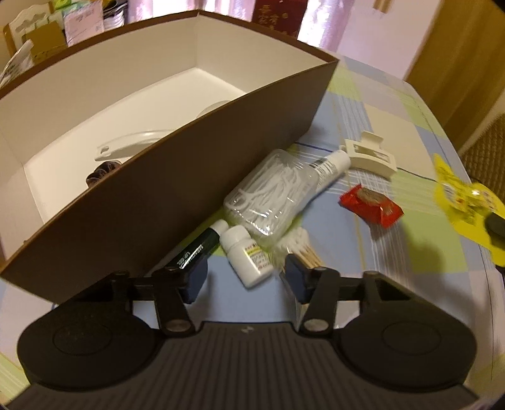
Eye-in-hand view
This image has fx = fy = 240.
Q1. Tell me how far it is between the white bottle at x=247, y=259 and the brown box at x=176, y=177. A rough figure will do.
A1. The straight-line distance between the white bottle at x=247, y=259 and the brown box at x=176, y=177 is 9 cm.

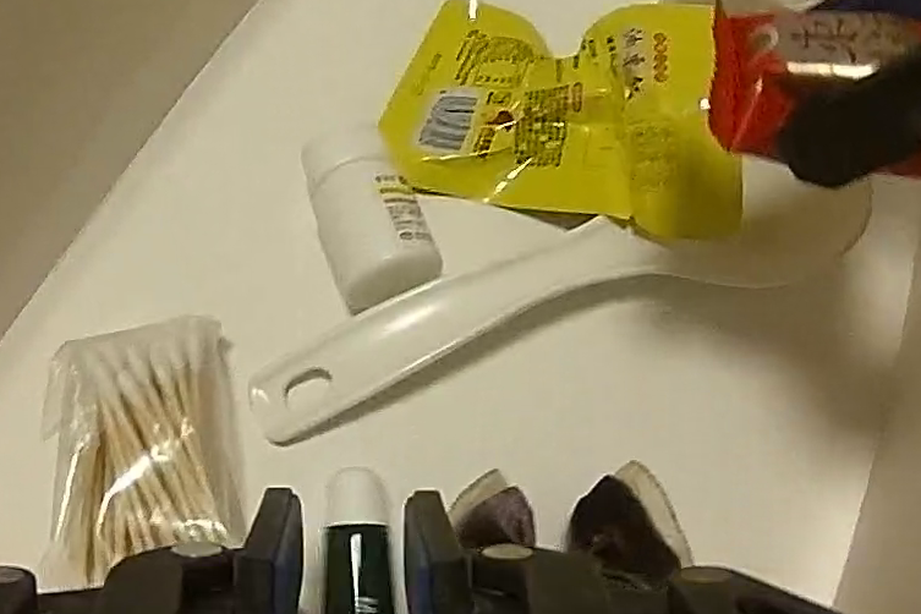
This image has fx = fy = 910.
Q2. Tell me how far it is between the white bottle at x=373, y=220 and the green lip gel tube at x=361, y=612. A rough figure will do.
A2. The straight-line distance between the white bottle at x=373, y=220 and the green lip gel tube at x=361, y=612 is 10 cm.

